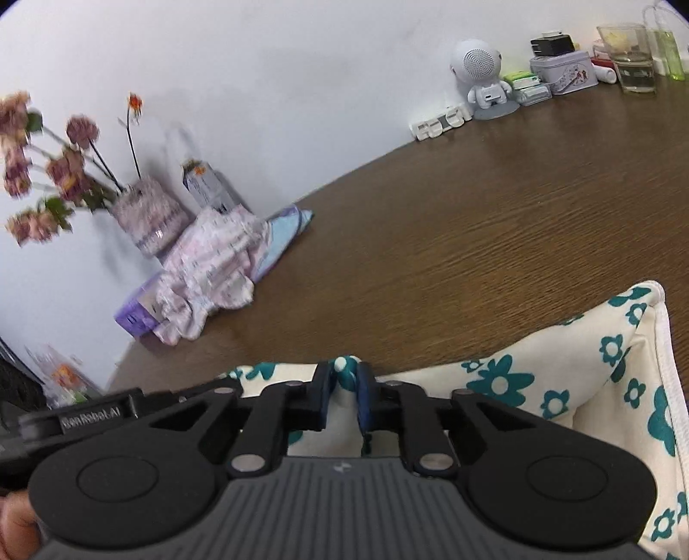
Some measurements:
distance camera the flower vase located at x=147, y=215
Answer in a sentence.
The photo places the flower vase located at x=147, y=215 at a depth of 0.546 metres.

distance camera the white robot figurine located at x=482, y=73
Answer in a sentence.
The photo places the white robot figurine located at x=482, y=73 at a depth of 0.376 metres.

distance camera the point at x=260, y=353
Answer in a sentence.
The photo places the point at x=260, y=353 at a depth of 0.290 metres.

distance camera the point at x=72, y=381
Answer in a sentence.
The photo places the point at x=72, y=381 at a depth of 1.274 metres.

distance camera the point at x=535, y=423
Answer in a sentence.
The photo places the point at x=535, y=423 at a depth of 0.063 metres.

